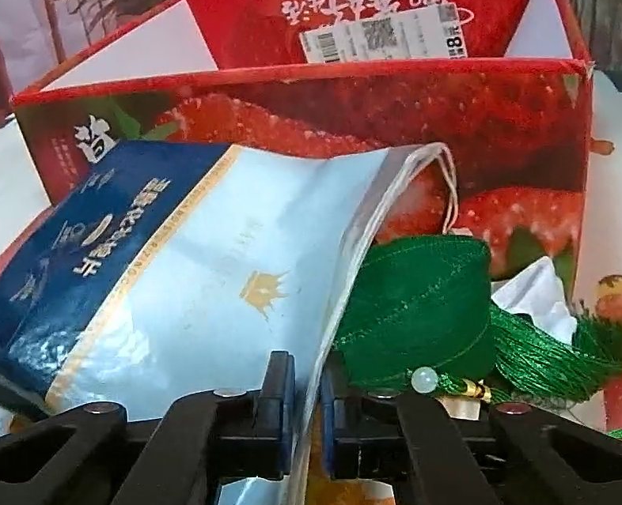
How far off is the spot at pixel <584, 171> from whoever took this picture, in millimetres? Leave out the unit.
237

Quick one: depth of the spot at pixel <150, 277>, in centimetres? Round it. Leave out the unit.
18

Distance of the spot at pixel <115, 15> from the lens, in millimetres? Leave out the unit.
774

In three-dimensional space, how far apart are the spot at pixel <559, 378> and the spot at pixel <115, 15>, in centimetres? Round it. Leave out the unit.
78

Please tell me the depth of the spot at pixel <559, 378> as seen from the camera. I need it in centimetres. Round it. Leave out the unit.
23

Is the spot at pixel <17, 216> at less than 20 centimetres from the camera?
no

